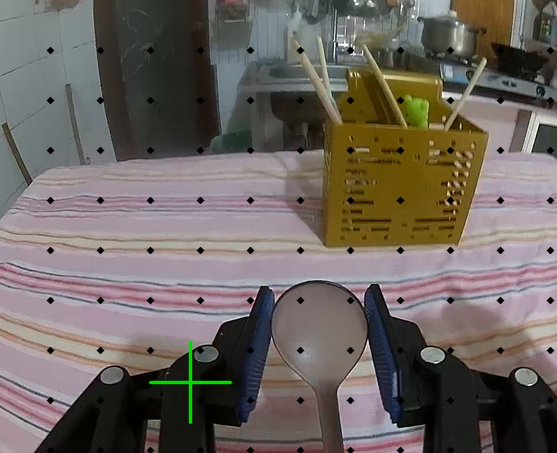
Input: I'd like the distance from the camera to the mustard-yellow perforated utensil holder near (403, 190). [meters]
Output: 0.281
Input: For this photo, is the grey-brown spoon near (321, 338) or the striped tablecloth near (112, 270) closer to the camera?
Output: grey-brown spoon
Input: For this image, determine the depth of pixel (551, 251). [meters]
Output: 0.278
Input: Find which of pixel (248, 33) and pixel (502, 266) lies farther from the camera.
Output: pixel (248, 33)
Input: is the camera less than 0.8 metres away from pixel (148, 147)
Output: no
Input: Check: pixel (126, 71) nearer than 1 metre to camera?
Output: no
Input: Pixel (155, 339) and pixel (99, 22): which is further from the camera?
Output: pixel (99, 22)
